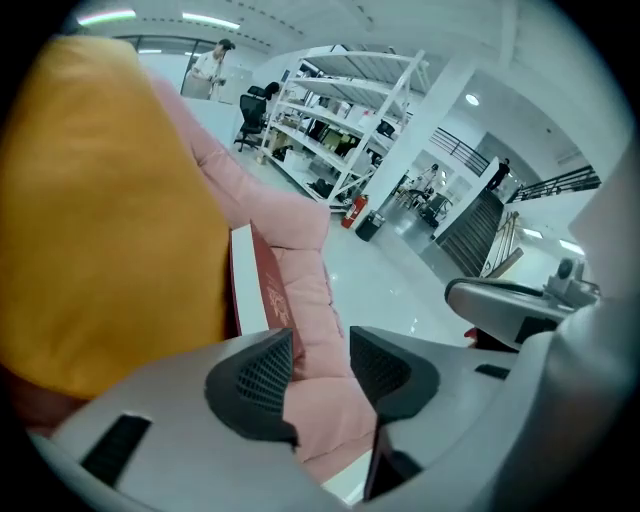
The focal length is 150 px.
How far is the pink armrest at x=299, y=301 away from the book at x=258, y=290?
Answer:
20.6 cm
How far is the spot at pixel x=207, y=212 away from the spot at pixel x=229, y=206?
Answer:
12.7 cm
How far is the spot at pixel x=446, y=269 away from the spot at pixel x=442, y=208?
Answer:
326.4 cm
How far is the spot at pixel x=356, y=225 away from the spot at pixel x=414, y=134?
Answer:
123.5 cm
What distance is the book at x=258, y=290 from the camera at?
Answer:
21.7 cm
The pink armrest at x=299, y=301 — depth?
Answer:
40.5 cm
